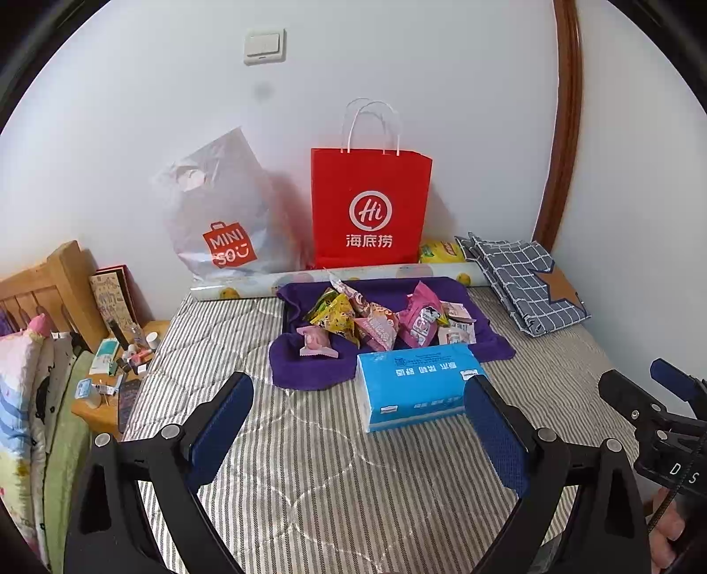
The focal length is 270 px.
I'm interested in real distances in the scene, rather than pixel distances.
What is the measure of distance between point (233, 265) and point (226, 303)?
2.98 inches

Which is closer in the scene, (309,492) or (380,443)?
(309,492)

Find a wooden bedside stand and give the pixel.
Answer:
(101, 416)

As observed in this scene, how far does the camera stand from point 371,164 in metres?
0.46

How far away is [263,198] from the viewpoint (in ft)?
1.43

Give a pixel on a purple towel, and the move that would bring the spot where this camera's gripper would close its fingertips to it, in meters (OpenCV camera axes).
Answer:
[295, 375], offset (-0.081, 0.061, 0.204)

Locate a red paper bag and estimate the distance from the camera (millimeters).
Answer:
[370, 207], 508 millimeters

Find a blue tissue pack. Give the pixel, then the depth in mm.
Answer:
[415,383], 292 mm

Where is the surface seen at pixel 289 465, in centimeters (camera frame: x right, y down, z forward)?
(-7.7, 18.0, 25.3)

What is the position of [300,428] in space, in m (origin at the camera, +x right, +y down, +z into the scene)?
(-0.070, 0.154, 0.297)

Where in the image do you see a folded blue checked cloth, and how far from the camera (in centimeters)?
[530, 282], 55.4 centimeters

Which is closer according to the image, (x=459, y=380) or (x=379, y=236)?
(x=459, y=380)

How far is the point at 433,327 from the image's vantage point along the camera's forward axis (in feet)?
1.33

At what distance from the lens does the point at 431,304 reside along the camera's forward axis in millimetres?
416

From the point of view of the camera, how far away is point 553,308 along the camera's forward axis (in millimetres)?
489

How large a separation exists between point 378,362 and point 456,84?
0.62m

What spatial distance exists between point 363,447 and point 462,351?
0.574ft

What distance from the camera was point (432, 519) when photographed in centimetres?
20.5

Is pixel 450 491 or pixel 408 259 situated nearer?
pixel 450 491

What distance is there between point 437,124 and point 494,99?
0.18 meters

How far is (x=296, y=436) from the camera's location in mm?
287

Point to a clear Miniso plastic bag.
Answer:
[221, 220]

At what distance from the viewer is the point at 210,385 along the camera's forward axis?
1.096 feet
